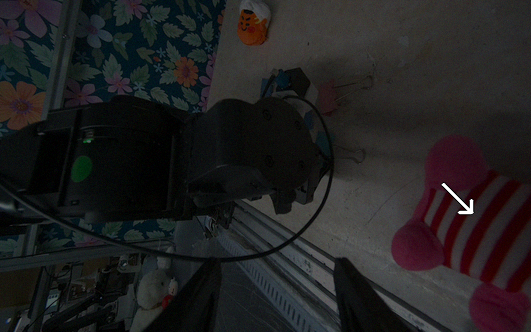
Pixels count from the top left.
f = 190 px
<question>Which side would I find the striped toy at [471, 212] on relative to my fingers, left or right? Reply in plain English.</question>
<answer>Pretty sure it's right.</answer>
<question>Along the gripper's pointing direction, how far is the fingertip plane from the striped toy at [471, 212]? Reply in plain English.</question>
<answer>4.5 cm along the approach axis.</answer>
